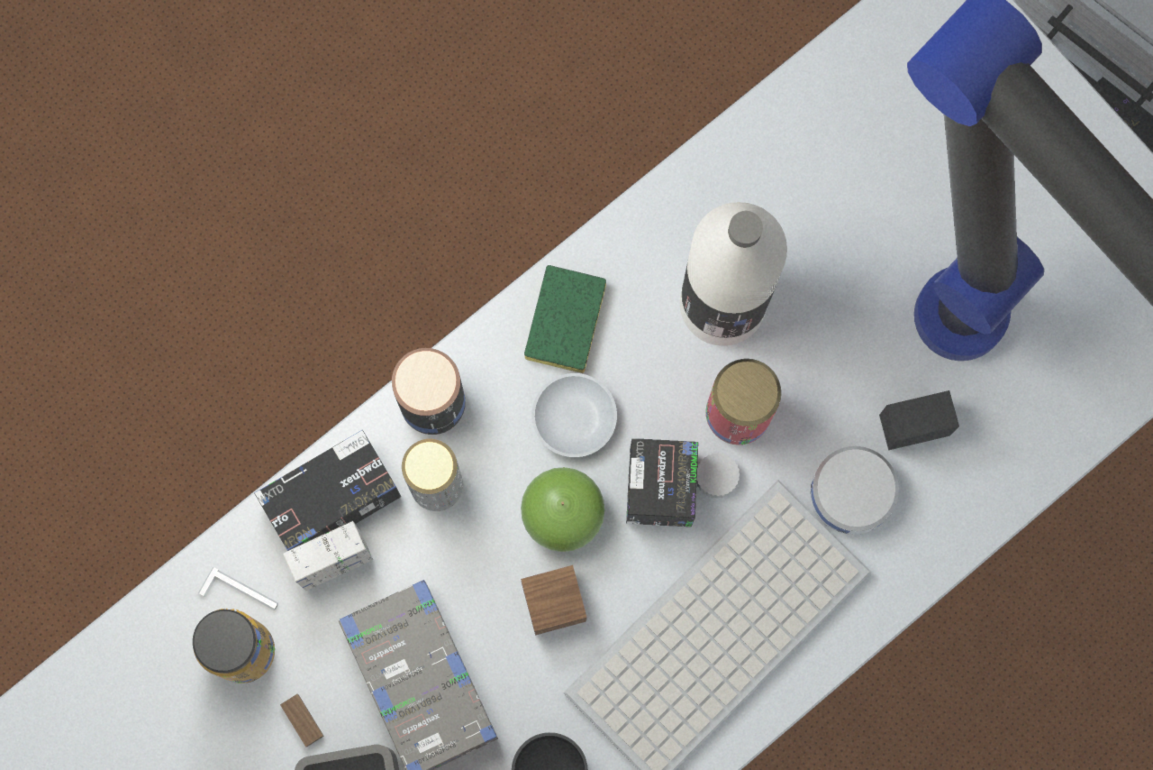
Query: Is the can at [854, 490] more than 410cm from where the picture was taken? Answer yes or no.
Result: No
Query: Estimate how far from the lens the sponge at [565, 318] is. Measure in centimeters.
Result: 234cm
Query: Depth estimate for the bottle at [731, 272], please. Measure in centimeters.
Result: 211cm
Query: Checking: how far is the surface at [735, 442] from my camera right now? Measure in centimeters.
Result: 233cm
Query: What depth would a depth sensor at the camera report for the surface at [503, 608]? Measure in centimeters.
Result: 231cm
